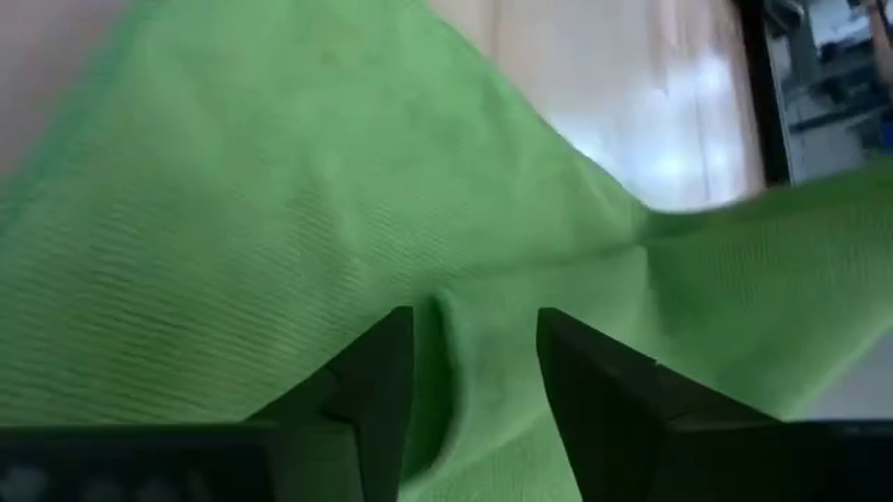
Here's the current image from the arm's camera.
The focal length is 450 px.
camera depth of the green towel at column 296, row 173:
120 millimetres.
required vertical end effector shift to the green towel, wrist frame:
33 millimetres up.
